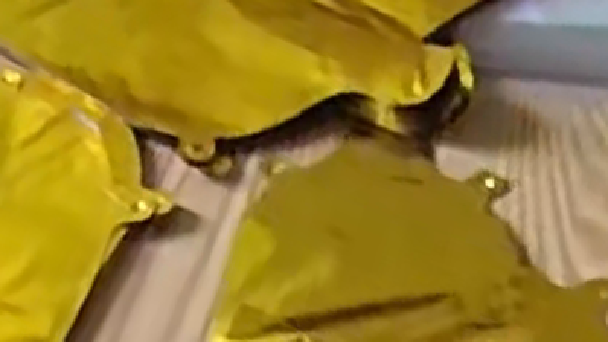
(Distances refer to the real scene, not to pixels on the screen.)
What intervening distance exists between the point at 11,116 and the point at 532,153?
0.780 ft

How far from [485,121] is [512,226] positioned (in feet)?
0.203

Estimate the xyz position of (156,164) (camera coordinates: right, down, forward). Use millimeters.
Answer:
(-65, -3, 535)

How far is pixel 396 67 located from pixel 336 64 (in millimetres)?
31

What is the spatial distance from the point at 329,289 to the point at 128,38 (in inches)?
7.36

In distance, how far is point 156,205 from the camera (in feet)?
1.702

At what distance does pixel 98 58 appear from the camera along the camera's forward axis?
0.591 m

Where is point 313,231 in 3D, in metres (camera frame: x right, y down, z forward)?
(0.004, 0.025, 0.507)

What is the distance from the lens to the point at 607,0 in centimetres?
60.6

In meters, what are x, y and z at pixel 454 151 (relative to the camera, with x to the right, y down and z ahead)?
(0.067, -0.009, 0.540)

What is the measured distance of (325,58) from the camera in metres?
0.573

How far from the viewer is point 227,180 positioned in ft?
1.737

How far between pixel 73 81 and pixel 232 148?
0.303 feet

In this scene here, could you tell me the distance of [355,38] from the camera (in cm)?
57.7

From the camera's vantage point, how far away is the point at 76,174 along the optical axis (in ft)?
1.746

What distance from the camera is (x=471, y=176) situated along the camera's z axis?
1.740 feet

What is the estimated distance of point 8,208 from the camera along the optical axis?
519 mm
